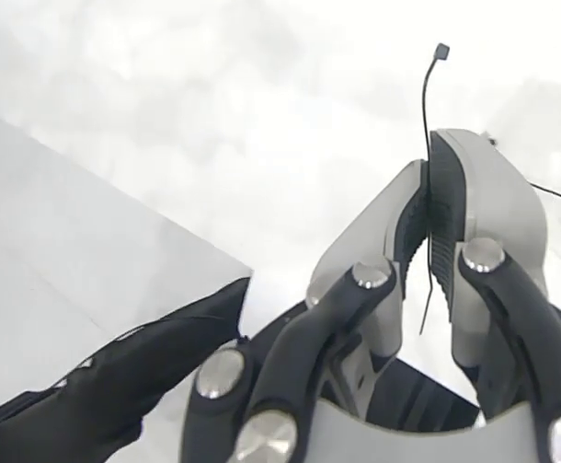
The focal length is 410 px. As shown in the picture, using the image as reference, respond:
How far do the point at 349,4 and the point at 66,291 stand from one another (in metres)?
1.890

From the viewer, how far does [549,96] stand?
0.556ft

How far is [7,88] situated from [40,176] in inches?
60.04

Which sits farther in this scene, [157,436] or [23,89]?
[157,436]

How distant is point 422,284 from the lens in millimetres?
246

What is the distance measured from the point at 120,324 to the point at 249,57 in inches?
64.07

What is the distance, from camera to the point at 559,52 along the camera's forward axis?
0.526 feet

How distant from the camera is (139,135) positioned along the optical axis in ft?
1.198

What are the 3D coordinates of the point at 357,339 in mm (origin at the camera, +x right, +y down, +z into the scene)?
(15, 20, 83)

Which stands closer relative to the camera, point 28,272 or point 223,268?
point 223,268

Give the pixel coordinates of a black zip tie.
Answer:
(441,53)

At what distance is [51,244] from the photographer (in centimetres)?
192.0

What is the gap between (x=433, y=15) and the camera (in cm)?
19.6

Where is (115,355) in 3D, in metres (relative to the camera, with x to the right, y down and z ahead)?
(-0.252, 0.198, 0.892)

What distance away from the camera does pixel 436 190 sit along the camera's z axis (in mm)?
99

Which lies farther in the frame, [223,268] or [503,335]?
[223,268]

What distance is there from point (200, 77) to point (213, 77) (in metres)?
0.013

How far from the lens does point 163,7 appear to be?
12.48 inches
